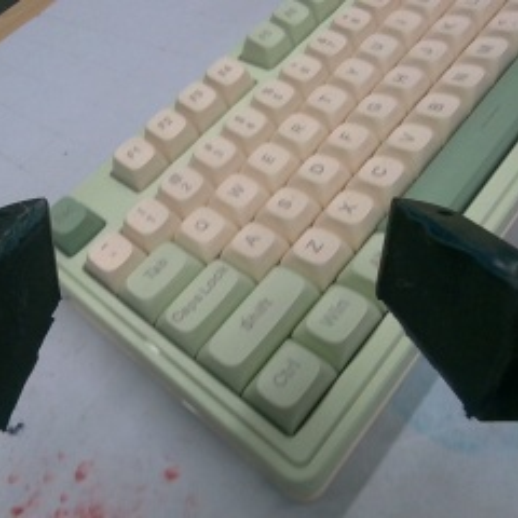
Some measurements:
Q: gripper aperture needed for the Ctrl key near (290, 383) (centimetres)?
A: I'd estimate 2 centimetres.
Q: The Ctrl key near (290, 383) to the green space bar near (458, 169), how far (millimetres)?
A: The distance is about 94 millimetres.
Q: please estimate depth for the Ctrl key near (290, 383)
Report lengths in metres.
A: That's 0.13 metres.
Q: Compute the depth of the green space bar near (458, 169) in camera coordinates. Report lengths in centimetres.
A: I'd estimate 16 centimetres.
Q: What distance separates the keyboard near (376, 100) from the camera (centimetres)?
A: The camera is 18 centimetres from the keyboard near (376, 100).
